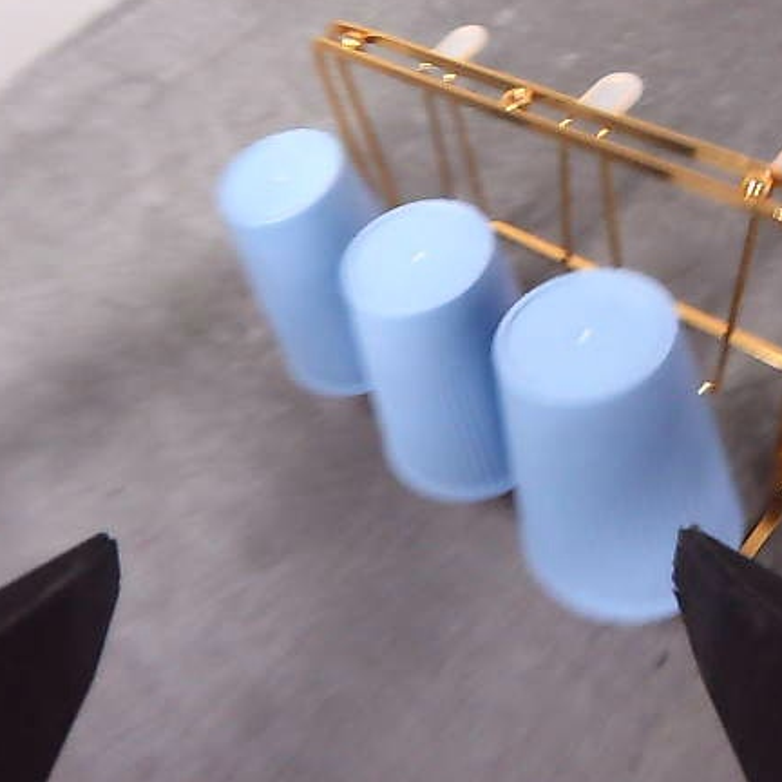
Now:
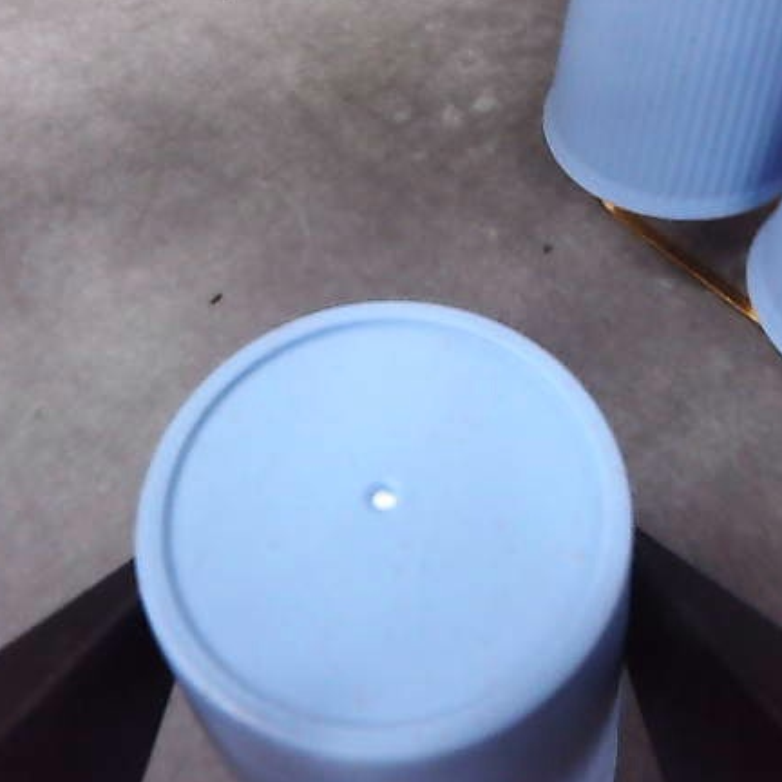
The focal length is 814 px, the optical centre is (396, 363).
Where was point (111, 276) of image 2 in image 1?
[49, 491]
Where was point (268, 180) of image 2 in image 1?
[144, 402]
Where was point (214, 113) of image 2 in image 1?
[107, 361]
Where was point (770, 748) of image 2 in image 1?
on the gripper
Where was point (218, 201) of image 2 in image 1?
[113, 425]
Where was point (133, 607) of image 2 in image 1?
on the gripper
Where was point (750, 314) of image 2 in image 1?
hidden
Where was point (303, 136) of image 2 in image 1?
[164, 367]
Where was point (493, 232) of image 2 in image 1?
[283, 410]
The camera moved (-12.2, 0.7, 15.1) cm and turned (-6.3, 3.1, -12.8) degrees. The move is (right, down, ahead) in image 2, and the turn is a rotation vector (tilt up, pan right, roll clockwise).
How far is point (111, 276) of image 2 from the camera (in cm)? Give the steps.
Match in image 1: (49, 491)
Lens distortion: small
With the camera's turn undone = (49, 491) rotated by (6.3, -3.1, 12.8) degrees = (-12, 317)
Shift in x = -12 - 111 = -123 px
Pixels from centre = -12 - 396 = -408 px
Depth = (focal length * move right - pixels from centre * move ahead) / shift = (814 * (-12.2) - (-408) * 15.1) / (-123) = (-9930.8 - (-6160.8)) / (-123) = -3770 / (-123) = 30.7 cm
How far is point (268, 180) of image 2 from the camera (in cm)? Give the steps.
Match in image 1: (144, 402)
Lens distortion: small
With the camera's turn undone = (144, 402) rotated by (6.3, -3.1, 12.8) degrees = (102, 250)
Shift in x = 102 - 268 = -166 px
Pixels from centre = 102 - 396 = -294 px
Depth = (focal length * move right - pixels from centre * move ahead) / shift = (814 * (-12.2) - (-294) * 15.1) / (-166) = (-9930.8 - (-4439.4)) / (-166) = -5491.4 / (-166) = 33.1 cm
